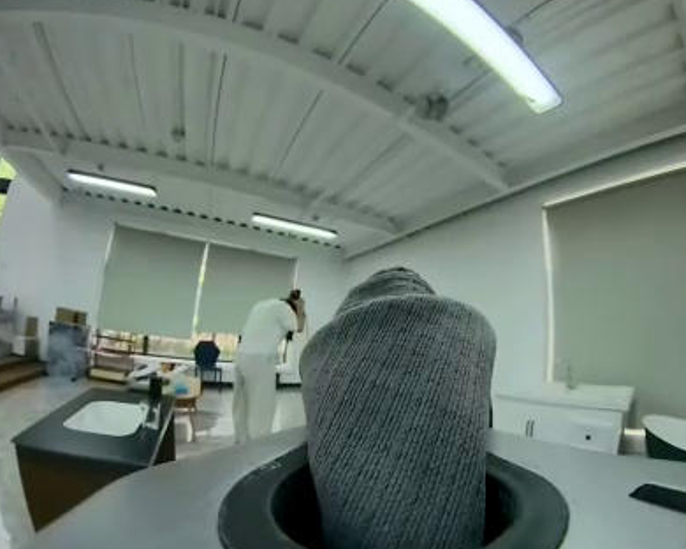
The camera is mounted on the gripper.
Subtracting the depth of the spot at pixel <394, 141> from that of the spot at pixel <146, 321> gives 1.55 m.
Subtracting the depth of the spot at pixel <523, 150> from that of the spot at pixel <171, 159> gives 0.74 m.
Subtracting the depth of the spot at pixel <563, 132> from that of the spot at pixel <356, 164> gives 1.06 m.
The camera is separated from the spot at pixel <298, 183> by 3.26 m.
